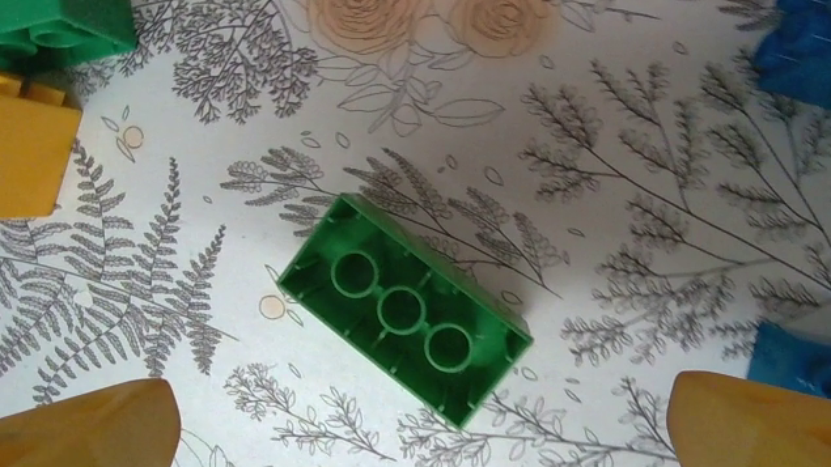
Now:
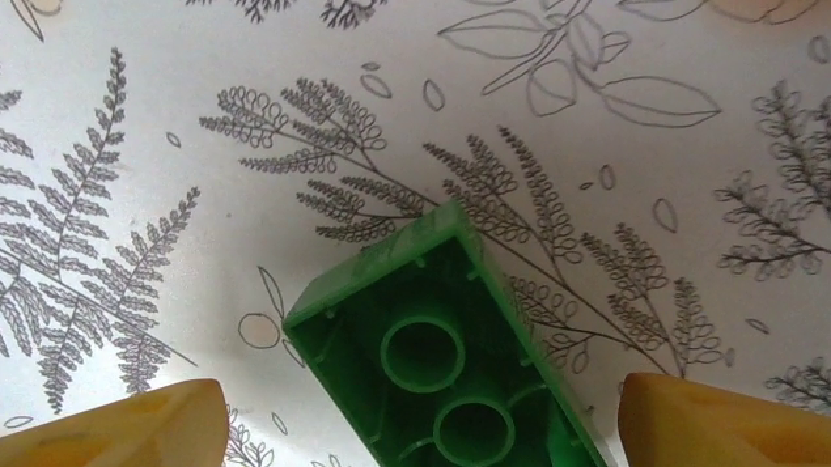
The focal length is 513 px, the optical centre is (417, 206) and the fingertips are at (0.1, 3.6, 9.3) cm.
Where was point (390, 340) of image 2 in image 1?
[335, 271]
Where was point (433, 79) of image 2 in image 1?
[340, 131]
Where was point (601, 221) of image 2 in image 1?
[456, 188]
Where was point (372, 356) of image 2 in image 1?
[330, 285]
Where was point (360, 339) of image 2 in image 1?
[322, 279]
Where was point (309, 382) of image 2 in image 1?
[308, 337]
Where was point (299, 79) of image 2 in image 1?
[269, 149]
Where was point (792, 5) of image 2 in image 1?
[522, 44]
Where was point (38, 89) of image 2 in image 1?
[133, 189]
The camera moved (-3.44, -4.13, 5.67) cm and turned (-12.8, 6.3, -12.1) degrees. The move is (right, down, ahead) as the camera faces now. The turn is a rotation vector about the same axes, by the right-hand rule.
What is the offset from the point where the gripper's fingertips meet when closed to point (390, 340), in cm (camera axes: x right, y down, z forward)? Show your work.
Match in image 1: (335, 271)
Lens distortion: small
With the camera's turn undone = (335, 271) rotated by (12.8, -6.3, 12.1) degrees = (276, 132)
Disparity in y = 132 - 340 = -208 px
Pixels from centre = 132 - 206 = -74 px
Depth = (focal length × move down - pixels from centre × move ahead) / disparity = (513 × (-4.13) - (-74) × 5.67) / (-208) = (-2118.69 - (-419.58)) / (-208) = -1699.11 / (-208) = 8.2 cm
Right of the camera = (x - centre x) × depth / focal length = (390 - 417) × 8.2 / 513 = -0.4 cm
Down from the camera = (y - centre y) × depth / focal length = (340 - 206) × 8.2 / 513 = 2.1 cm
From the fingertips = (right, down, depth) - fingertips = (-0.4, 2.1, 8.2) - (0.1, 3.6, 9.3) = (-0.5, -1.5, -1.1) cm
Between the fingers? maybe
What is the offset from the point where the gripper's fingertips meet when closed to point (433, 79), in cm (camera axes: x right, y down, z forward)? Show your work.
Match in image 1: (340, 131)
Lens distortion: small
With the camera's turn undone = (340, 131) rotated by (12.8, -6.3, 12.1) degrees = (306, -17)
Disparity in x = 306 - 433 = -127 px
Pixels from centre = 306 - 417 = -111 px
Depth = (focal length × move right - pixels from centre × move ahead) / disparity = (513 × (-3.44) - (-111) × 5.67) / (-127) = (-1764.72 - (-629.37)) / (-127) = -1135.35 / (-127) = 8.9 cm
Right of the camera = (x - centre x) × depth / focal length = (433 - 417) × 8.9 / 513 = 0.3 cm
Down from the camera = (y - centre y) × depth / focal length = (79 - 206) × 8.9 / 513 = -2.2 cm
From the fingertips = (right, down, depth) - fingertips = (0.3, -2.2, 8.9) - (0.1, 3.6, 9.3) = (0.2, -5.8, -0.4) cm
Between the fingers? no
